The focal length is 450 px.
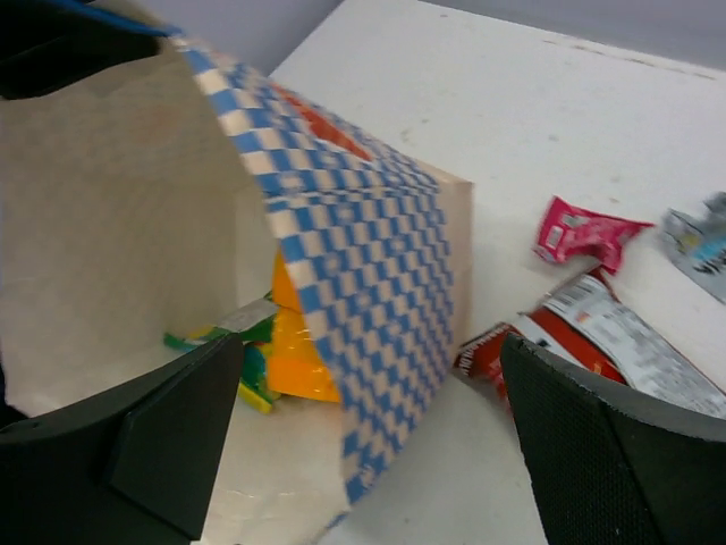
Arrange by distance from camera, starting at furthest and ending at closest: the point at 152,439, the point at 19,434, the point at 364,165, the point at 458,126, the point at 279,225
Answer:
1. the point at 458,126
2. the point at 364,165
3. the point at 279,225
4. the point at 152,439
5. the point at 19,434

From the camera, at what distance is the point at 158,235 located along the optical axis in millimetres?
413

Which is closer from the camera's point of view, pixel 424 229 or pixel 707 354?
pixel 424 229

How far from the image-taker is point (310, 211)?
20.6 centimetres

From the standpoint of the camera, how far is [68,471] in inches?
2.55

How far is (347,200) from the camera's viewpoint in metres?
0.231

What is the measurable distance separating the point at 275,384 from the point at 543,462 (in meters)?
0.268

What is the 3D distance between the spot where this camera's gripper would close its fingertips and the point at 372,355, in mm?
95

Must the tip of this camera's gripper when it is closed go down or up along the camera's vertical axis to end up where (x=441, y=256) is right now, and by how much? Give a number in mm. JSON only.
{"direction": "up", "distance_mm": 35}

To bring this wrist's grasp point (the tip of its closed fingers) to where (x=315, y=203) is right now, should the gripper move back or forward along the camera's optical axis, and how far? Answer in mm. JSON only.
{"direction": "forward", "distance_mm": 61}

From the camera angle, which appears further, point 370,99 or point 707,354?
point 370,99

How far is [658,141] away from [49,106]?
54.9 centimetres

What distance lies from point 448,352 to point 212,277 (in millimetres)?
283

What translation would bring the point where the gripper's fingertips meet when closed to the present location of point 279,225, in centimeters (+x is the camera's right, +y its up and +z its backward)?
(-3.8, 4.1, -4.0)

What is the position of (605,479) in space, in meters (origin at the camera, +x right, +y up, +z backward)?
(0.043, -0.037, -0.081)

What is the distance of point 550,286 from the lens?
440 mm

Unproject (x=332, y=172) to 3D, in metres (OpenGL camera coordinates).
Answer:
(-0.020, 0.055, -0.227)

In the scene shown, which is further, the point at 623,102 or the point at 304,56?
the point at 304,56

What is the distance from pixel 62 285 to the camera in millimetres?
320

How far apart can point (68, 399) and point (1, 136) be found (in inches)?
6.98

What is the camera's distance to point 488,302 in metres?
0.452

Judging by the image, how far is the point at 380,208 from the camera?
25.8cm

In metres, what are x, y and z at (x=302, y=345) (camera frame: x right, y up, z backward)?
(-0.053, -0.050, -0.341)

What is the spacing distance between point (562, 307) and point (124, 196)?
14.82 inches

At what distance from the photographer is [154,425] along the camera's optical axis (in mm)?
90

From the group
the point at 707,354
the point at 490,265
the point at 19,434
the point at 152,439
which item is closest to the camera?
the point at 19,434

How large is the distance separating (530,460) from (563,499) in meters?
0.021
